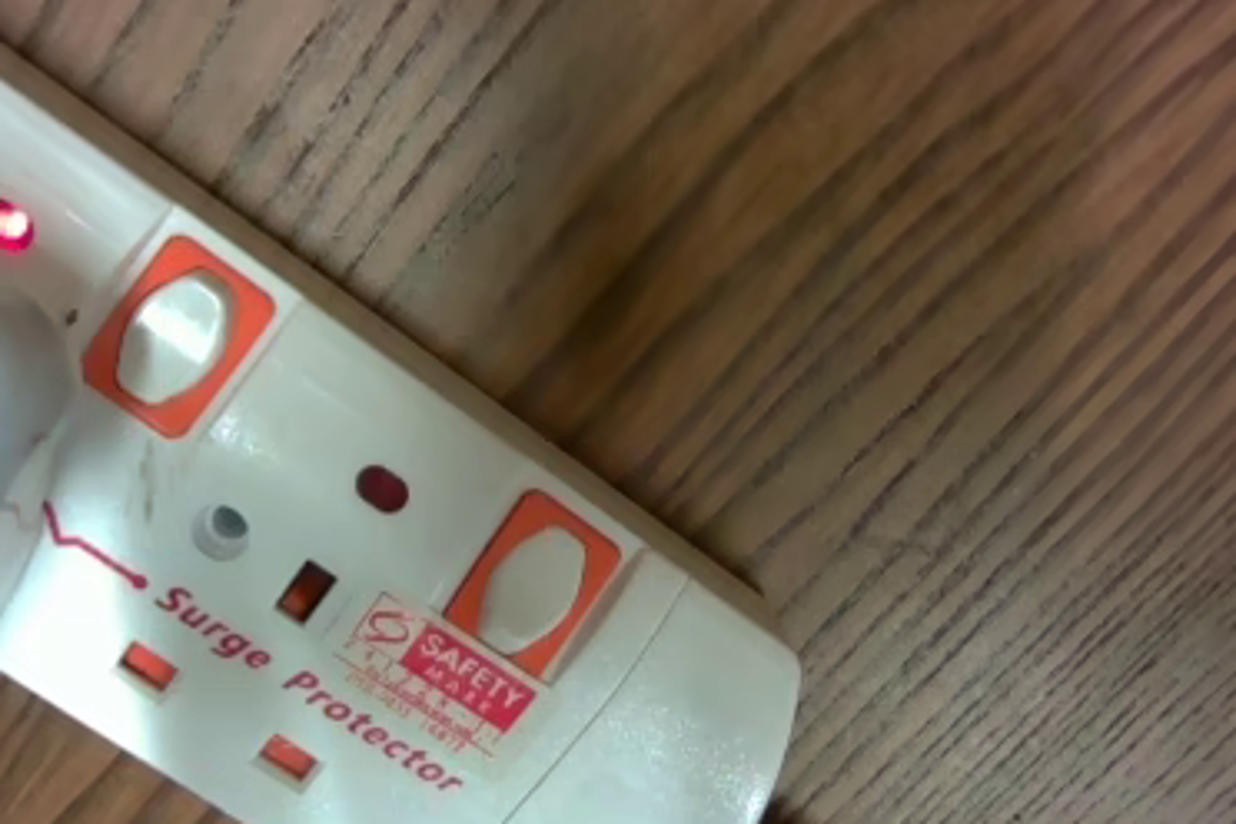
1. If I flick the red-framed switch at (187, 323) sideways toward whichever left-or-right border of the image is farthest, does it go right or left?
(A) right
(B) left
A
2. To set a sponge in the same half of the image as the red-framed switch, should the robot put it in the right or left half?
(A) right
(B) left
B
